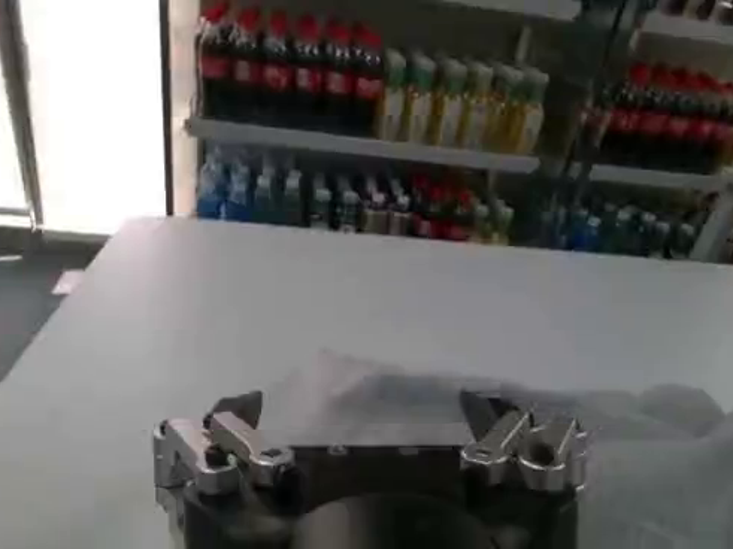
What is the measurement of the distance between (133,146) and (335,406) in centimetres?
178.7

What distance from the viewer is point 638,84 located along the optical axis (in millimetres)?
1297

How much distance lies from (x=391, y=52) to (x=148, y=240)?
0.970 metres

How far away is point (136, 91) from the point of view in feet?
5.514

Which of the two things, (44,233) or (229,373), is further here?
(44,233)

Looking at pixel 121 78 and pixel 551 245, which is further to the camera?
pixel 121 78

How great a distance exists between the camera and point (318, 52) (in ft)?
3.724

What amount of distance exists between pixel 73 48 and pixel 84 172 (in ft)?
1.409

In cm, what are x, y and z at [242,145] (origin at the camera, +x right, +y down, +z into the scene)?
(-36.1, -37.3, 141.0)

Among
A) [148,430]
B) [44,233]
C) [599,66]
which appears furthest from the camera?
[44,233]

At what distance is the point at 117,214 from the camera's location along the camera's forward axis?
1.876 meters

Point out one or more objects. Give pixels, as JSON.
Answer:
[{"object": "grey T-shirt", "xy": [647, 449]}]

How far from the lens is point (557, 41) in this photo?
5.010 feet

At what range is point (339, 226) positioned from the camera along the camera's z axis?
1315 millimetres

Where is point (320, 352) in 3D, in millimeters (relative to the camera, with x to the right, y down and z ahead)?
(-32, 53, 332)

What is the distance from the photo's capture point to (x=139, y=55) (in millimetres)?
1629

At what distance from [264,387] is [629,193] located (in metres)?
1.602

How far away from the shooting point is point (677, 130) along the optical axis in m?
1.335
